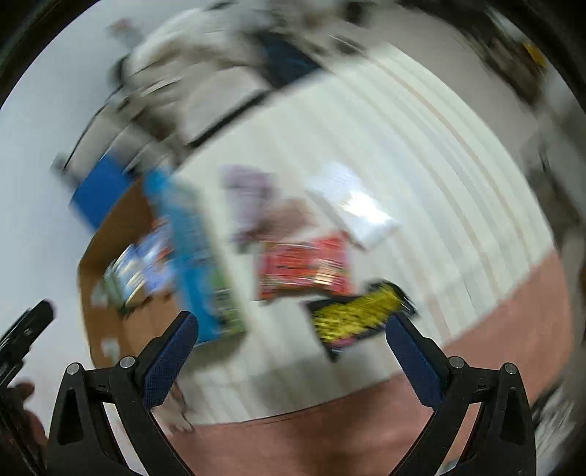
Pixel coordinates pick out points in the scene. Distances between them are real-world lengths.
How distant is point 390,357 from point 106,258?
51.5cm

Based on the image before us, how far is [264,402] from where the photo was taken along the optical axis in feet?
0.883

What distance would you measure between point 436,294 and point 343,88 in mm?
340

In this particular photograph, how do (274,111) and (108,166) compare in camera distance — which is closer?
(274,111)

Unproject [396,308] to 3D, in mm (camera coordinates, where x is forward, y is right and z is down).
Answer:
(229, 117, 68)

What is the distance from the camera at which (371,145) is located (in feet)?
0.898

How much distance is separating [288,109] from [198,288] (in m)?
0.305

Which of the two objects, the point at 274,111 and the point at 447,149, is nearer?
the point at 447,149

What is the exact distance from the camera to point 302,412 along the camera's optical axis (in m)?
0.252

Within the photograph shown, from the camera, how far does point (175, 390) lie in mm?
315

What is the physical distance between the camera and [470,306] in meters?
0.211

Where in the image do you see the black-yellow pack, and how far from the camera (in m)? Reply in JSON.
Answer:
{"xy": [359, 314], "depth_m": 0.241}

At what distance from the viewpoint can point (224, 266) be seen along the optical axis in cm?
31.6

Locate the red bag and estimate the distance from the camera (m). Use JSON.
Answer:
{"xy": [303, 267], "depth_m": 0.265}

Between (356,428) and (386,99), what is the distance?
1.603ft

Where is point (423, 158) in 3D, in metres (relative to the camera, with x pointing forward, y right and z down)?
(0.250, 0.175, -0.121)

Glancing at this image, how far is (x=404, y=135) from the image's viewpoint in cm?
26.0

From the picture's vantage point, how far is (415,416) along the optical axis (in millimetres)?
207

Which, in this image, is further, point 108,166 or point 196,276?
point 108,166
